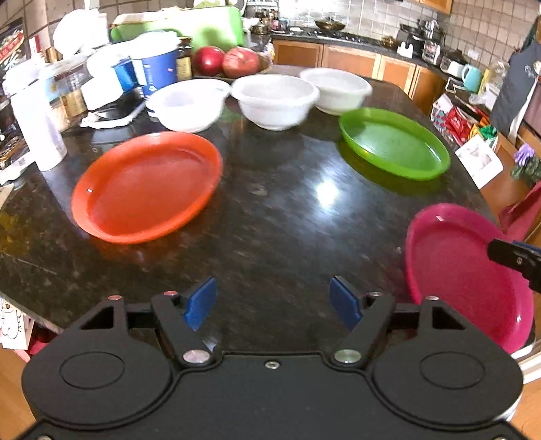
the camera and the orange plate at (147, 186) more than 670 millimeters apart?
No.

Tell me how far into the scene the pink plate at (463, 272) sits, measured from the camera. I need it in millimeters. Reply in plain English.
From the lens, the pink plate at (463, 272) is about 209 millimeters away.

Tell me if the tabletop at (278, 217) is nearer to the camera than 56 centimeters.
Yes.

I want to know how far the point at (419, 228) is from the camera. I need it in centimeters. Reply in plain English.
In this image, the depth of the point at (419, 228) is roughly 23.4 centimeters.

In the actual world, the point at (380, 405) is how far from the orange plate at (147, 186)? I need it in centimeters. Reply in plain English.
The real-world distance between the point at (380, 405) and the orange plate at (147, 186) is approximately 30.4 centimeters.

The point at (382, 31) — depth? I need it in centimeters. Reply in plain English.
From where the picture was taken, the point at (382, 31) is about 221.7 centimeters away.

